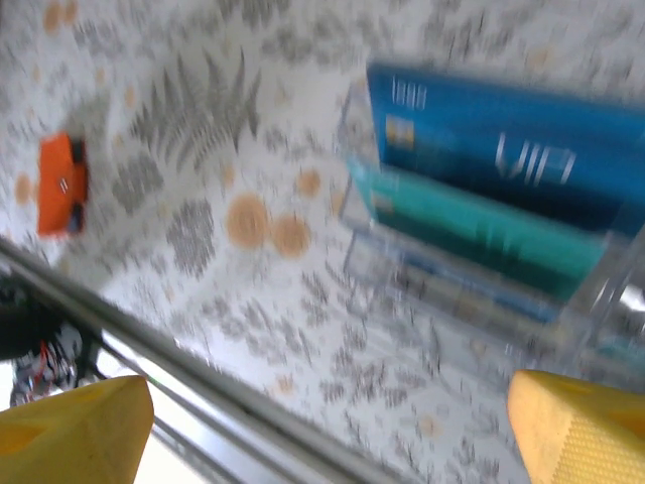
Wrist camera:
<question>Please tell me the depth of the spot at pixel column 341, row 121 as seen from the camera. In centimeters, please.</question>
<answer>Close to 24.9 cm.</answer>
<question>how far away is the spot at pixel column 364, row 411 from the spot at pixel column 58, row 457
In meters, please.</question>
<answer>I get 0.198 m.</answer>
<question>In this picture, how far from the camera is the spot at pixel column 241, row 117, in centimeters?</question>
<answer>Close to 29.5 cm.</answer>
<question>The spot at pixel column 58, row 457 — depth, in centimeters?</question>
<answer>Depth: 6.3 cm.</answer>
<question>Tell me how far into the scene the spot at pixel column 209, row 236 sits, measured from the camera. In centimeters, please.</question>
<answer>30.9 cm or so.</answer>
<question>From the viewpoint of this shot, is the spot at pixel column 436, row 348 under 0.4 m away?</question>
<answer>yes</answer>
